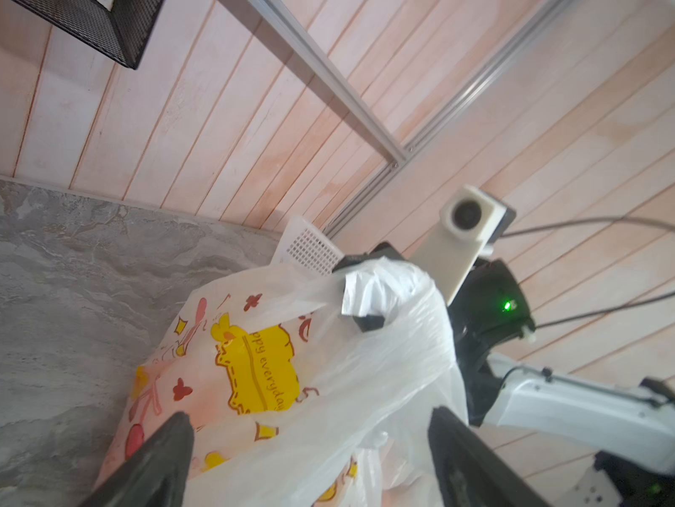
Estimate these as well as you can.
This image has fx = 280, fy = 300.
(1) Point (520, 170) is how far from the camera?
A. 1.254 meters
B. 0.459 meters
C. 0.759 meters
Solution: C
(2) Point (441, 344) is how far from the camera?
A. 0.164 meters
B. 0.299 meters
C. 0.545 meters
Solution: A
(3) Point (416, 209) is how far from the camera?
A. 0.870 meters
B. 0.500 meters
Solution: A
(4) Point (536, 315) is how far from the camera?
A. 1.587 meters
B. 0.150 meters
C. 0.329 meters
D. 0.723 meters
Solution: D
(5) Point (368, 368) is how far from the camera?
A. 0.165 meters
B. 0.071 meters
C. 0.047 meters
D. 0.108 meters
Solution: A
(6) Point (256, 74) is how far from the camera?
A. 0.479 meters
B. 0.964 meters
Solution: A
